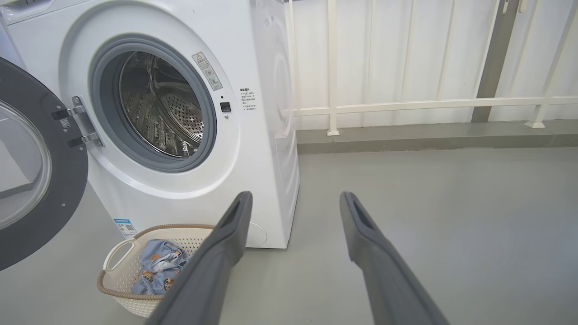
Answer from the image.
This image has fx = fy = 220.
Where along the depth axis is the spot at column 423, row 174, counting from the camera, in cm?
100.2cm.
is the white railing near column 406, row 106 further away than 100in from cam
No
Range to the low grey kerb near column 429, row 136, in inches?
Roughly 48.1in from the viewpoint.
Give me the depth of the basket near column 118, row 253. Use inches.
Roughly 23.0in.
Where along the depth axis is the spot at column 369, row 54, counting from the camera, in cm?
The camera is 114.5cm from the spot at column 369, row 54.
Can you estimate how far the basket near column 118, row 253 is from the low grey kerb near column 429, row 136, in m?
Somewhere around 1.442m.
